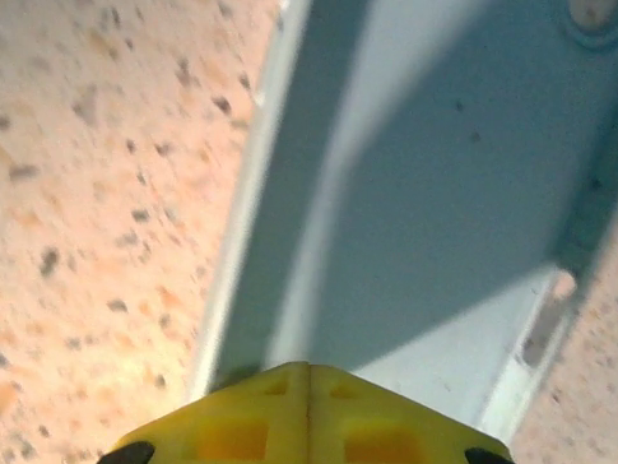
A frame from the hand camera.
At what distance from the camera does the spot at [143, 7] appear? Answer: 2.6 inches
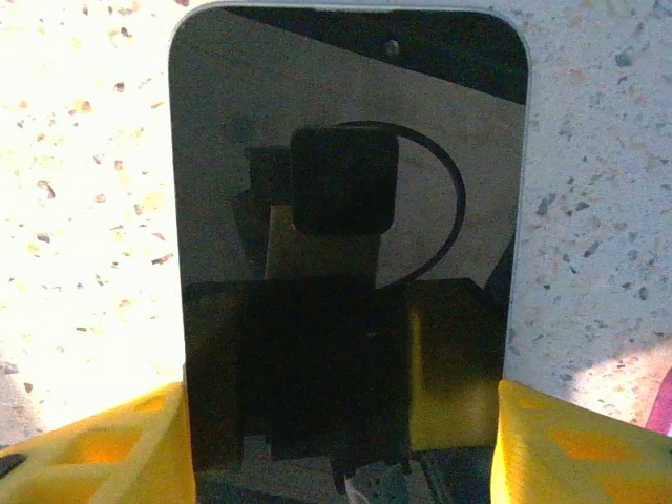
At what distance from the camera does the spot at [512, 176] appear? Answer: 3.7 inches
